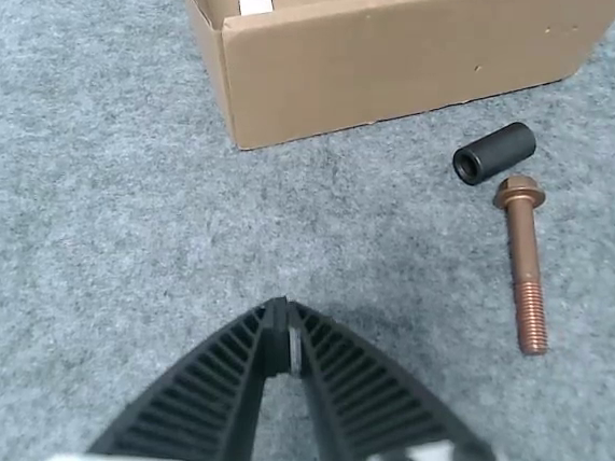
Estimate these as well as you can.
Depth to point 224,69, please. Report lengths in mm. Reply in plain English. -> The depth of point 224,69 is 173 millimeters.
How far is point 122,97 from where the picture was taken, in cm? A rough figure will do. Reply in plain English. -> In camera coordinates, point 122,97 has a depth of 22 centimeters.
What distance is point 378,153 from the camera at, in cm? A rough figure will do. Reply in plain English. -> Point 378,153 has a depth from the camera of 21 centimeters.
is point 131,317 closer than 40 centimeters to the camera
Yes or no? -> Yes.
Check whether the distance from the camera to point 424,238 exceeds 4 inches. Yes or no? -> Yes.
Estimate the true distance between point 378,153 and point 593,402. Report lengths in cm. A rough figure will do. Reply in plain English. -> The 3D distance between point 378,153 and point 593,402 comes to 13 centimeters.
